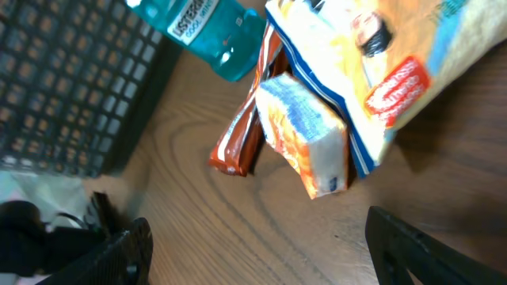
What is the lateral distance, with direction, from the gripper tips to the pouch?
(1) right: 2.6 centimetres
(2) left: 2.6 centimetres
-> (1) right: 2.6 centimetres
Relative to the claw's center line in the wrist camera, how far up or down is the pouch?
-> up: 1.8 centimetres
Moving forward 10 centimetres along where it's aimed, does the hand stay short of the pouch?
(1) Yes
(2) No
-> (2) No
